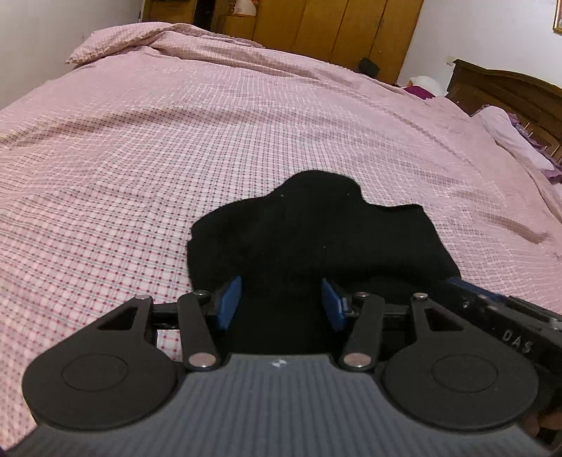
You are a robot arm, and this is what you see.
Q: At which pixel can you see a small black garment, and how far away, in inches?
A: x=316, y=231, 7.8 in
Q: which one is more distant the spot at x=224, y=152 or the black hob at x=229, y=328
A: No black hob visible.
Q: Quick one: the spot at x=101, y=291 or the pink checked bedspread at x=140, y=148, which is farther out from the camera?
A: The pink checked bedspread at x=140, y=148.
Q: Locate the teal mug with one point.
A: No teal mug in view.
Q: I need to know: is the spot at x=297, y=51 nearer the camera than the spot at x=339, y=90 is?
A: No.
